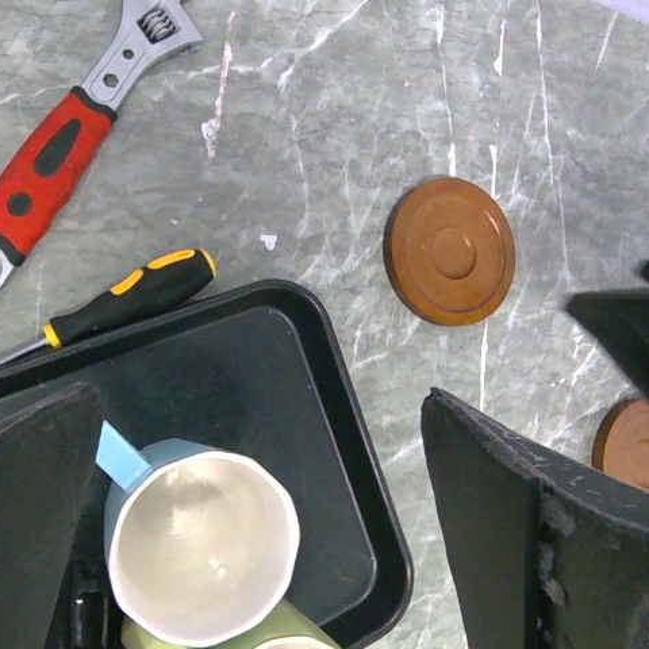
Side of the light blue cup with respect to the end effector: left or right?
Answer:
Left.
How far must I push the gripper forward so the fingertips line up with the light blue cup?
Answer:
Around 4.4 cm.
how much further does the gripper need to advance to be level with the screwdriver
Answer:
Around 15.5 cm.
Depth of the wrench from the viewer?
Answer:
Around 32.7 cm.
